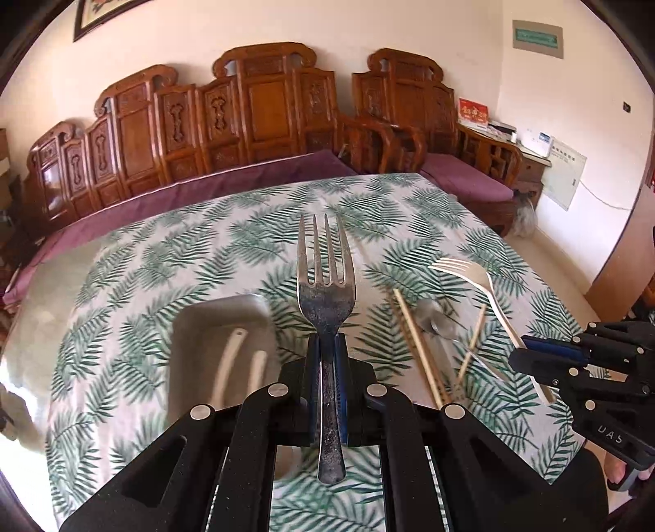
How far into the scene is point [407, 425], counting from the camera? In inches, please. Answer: Approximately 2.4 in.
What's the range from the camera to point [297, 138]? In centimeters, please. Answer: 111.8 cm or so.
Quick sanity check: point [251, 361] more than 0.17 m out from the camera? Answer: yes
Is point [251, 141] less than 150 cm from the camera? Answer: yes
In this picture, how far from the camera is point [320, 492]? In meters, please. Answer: 0.177 m from the camera.
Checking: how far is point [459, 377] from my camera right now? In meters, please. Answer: 0.261 m or so.
